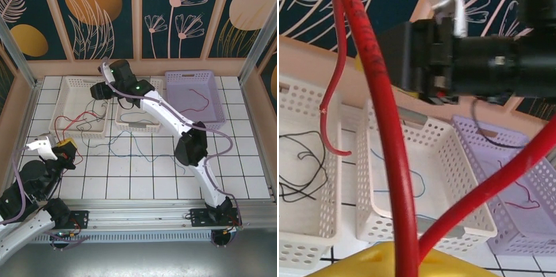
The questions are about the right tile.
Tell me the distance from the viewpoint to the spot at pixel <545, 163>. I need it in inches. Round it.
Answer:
32 in
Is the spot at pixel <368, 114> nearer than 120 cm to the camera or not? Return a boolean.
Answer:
true
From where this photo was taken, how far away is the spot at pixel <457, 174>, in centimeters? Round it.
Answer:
62 cm
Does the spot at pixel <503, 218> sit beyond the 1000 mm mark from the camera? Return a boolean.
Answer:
false
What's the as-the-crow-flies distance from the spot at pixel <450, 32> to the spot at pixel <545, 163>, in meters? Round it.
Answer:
0.62 m
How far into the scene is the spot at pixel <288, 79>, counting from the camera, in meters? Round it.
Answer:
0.55 m
